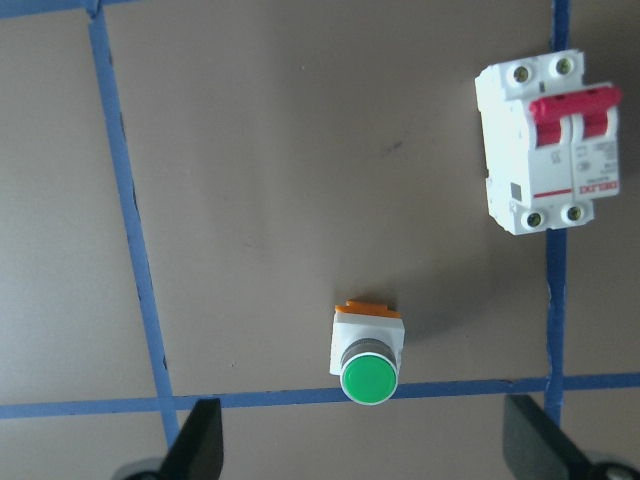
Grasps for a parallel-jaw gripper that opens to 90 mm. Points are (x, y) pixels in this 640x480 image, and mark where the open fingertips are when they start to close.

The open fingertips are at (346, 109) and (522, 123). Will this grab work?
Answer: No

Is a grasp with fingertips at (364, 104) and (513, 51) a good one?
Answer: No

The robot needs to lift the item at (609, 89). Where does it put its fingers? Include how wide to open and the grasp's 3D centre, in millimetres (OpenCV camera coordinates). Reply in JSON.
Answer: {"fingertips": [[460, 149], [629, 141]], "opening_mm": 74, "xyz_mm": [98, -41, 206]}

